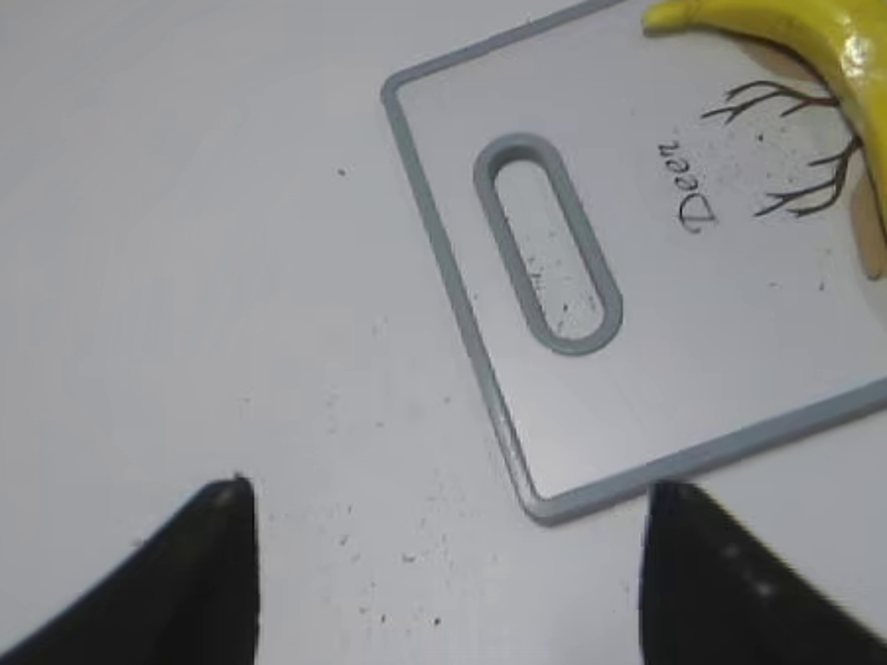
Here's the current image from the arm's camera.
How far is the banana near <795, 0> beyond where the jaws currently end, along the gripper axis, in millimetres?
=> 324mm
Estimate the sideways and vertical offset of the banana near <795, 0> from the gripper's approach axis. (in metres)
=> Right: 0.148m; up: 0.045m
